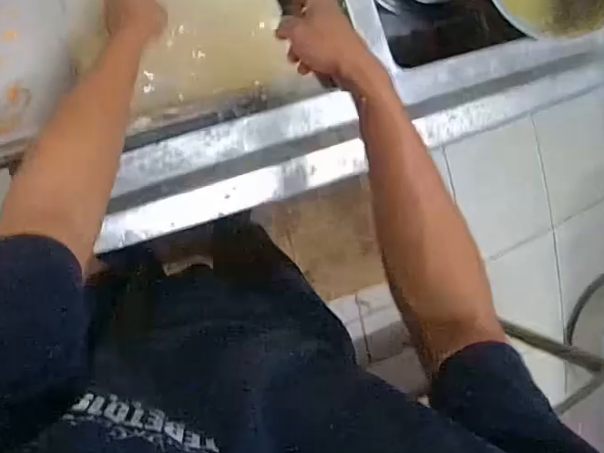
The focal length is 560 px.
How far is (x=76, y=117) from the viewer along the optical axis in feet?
1.306

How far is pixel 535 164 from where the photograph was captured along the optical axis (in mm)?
1743

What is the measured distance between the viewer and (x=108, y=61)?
0.439 m

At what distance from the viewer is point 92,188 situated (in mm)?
393

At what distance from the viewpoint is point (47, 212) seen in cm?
35.4

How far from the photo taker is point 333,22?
47.7 cm
